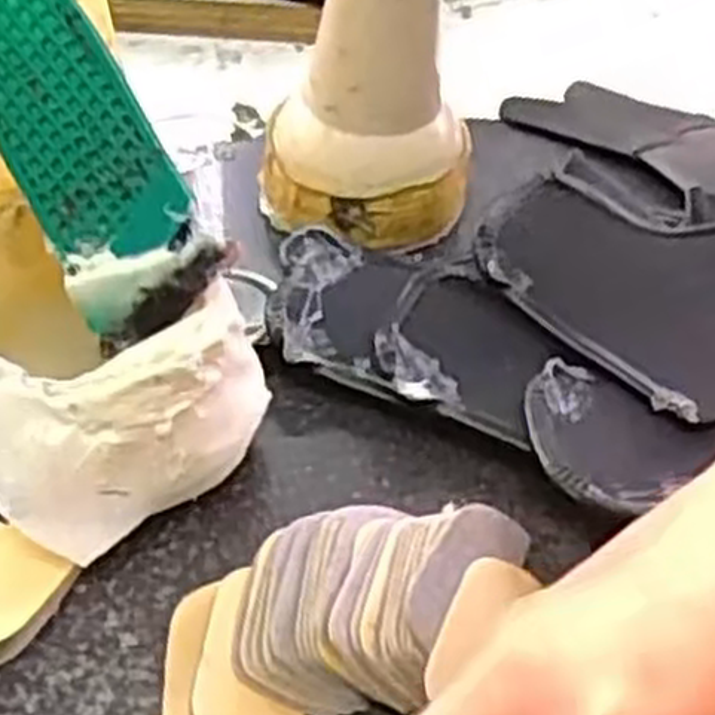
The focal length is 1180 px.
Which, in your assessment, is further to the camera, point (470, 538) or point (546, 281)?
point (546, 281)

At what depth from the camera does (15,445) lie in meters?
0.288

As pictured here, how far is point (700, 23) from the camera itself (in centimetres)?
58.3

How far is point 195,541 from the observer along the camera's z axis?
1.057 feet

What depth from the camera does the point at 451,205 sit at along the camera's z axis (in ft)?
1.364

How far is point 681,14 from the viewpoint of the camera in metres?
0.587

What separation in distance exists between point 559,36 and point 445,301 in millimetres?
252

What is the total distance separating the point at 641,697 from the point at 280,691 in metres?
0.106

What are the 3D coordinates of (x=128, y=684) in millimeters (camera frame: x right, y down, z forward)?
(-57, 82, 290)

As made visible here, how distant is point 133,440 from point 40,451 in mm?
23

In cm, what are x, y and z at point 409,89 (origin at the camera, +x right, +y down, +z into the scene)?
(1.6, -8.6, 38.5)

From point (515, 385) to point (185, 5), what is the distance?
12.16 inches

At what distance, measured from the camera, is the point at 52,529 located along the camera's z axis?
294 millimetres

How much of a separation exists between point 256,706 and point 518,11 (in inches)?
15.63

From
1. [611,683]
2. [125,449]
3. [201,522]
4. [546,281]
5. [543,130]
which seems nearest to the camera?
[611,683]

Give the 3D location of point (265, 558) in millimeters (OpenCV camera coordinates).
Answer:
(-25, 53, 311)

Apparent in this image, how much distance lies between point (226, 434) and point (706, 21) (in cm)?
37.8

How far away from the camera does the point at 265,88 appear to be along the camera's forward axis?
529 mm

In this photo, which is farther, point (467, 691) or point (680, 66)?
point (680, 66)

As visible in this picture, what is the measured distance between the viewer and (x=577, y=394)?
345 millimetres

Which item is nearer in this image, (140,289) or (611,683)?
(611,683)

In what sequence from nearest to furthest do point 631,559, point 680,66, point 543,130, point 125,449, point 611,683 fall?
point 611,683 → point 631,559 → point 125,449 → point 543,130 → point 680,66

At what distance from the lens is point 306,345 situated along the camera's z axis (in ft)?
1.181
